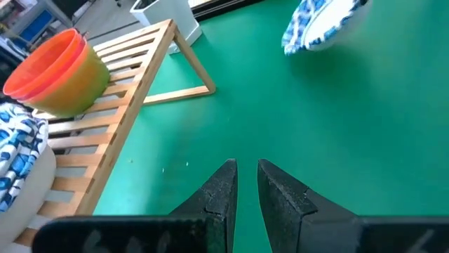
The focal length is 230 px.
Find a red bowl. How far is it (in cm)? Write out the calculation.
Position in the image: (59, 67)
Edges: (33, 107), (92, 47)
Apparent size = √((92 − 33)² + (107 − 47)²) = 84 px
Physical size ≈ 10.5 cm
Depth = focal length × physical size ÷ apparent size = 230 × 10.5 ÷ 84 = 28.8 cm
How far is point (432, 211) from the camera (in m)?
0.233
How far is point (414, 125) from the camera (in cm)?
28.3
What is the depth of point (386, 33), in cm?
39.2
